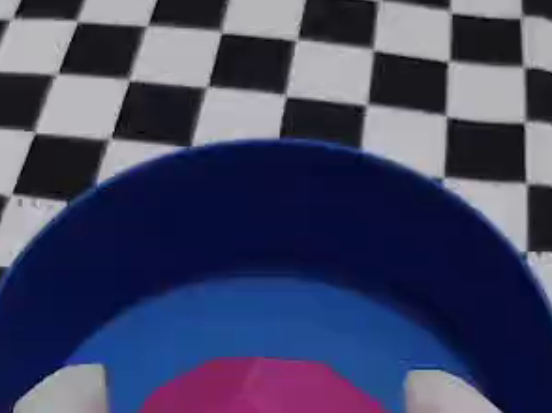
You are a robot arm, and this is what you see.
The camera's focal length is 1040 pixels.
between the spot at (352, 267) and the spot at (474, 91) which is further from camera The spot at (474, 91).
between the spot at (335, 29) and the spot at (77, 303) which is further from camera The spot at (335, 29).
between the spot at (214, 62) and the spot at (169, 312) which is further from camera The spot at (214, 62).
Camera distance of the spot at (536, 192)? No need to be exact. 24 cm.
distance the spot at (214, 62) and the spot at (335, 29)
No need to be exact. 4 cm.
